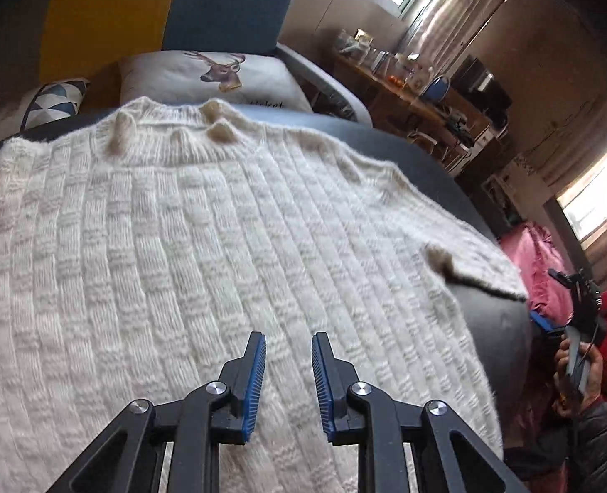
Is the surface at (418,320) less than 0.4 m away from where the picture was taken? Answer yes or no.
yes

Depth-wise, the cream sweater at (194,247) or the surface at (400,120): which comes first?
the cream sweater at (194,247)

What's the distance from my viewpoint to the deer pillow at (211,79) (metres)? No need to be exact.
~0.49 m

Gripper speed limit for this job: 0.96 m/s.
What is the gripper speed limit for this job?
The gripper speed limit is 0.96 m/s.

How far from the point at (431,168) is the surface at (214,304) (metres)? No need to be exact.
~0.54 m

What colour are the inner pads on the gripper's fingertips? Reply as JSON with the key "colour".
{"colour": "blue"}

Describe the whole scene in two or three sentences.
A knitted garment is spread out on a dark padded surface, with cushions behind it and two gripper fingers in front. In the background, a wooden desk is cluttered with assorted items near a curtained window. At the right edge, a person's hand grips a dark handheld device.

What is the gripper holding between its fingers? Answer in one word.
Nothing

